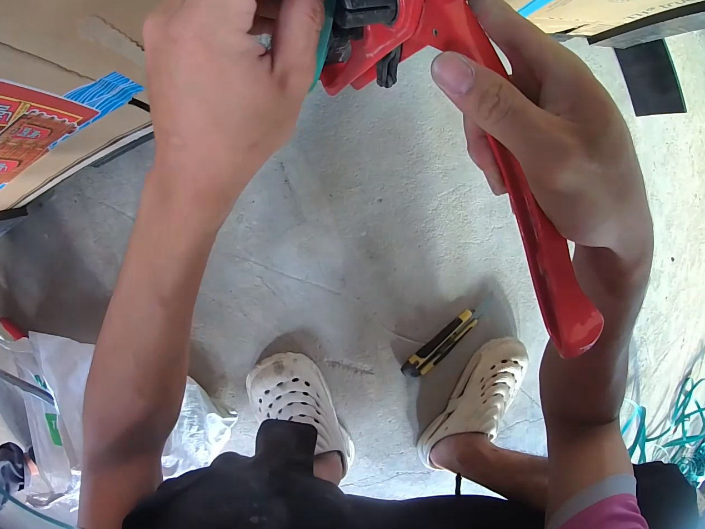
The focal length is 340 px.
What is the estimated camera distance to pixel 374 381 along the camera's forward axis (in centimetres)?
52.7

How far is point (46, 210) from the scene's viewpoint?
0.383m

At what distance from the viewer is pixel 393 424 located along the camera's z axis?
55.8 cm

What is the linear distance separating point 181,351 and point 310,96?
1.229ft

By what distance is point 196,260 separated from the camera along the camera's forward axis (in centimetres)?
16.1

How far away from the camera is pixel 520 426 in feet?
2.048

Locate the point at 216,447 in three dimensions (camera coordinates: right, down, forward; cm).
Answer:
(-21.2, 30.2, 46.6)

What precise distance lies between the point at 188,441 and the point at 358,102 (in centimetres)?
57.4

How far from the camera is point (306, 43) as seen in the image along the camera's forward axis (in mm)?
126

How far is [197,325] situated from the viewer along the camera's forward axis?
0.463m

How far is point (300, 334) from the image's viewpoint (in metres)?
0.494

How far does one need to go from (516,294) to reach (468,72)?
49.9 cm

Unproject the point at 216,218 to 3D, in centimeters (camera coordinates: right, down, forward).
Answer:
(-6.5, -2.3, 15.4)

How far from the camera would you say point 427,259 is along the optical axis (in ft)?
1.629

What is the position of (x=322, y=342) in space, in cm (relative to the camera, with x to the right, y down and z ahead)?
(-4.4, 11.7, 50.2)
